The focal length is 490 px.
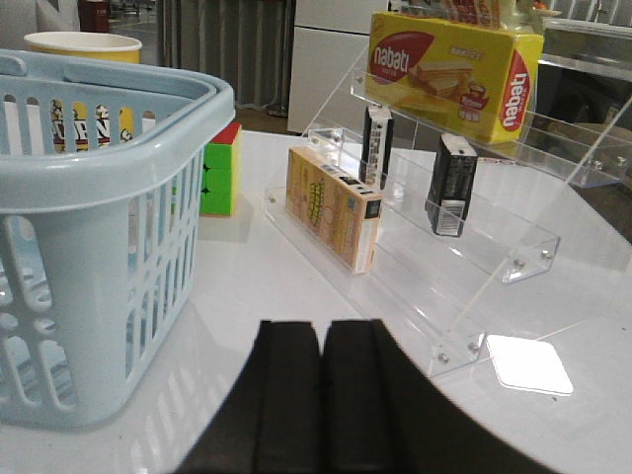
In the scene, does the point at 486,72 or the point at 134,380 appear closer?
the point at 134,380

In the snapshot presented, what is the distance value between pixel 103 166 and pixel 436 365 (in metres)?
0.273

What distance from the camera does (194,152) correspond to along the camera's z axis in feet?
0.884

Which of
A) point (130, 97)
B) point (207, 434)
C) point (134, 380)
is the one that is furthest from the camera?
point (130, 97)

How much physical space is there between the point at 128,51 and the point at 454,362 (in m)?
0.450

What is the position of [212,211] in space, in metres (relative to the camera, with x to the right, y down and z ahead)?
(-0.118, -0.016, 0.574)

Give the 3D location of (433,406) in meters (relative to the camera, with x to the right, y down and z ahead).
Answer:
(0.020, 0.030, 0.082)

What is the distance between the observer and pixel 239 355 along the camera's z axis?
14.62 inches

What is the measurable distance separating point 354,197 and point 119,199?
10.82 inches

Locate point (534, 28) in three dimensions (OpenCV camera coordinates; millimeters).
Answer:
(200, -178, 442)

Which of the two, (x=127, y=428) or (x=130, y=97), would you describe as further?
(x=130, y=97)

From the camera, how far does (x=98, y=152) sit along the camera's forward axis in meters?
0.205

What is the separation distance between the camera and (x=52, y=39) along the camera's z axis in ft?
1.766

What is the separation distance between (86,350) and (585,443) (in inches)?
12.53

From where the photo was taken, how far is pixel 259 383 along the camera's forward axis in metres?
0.091

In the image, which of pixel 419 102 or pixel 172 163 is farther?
pixel 419 102

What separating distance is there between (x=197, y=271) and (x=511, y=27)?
0.369m

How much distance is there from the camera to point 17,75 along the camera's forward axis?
1.274 feet

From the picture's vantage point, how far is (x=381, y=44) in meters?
0.527

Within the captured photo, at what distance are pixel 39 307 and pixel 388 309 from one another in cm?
28.7

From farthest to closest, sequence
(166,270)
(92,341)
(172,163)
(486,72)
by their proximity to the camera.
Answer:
(486,72)
(166,270)
(92,341)
(172,163)

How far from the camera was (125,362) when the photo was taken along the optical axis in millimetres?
304

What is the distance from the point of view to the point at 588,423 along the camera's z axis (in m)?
0.343
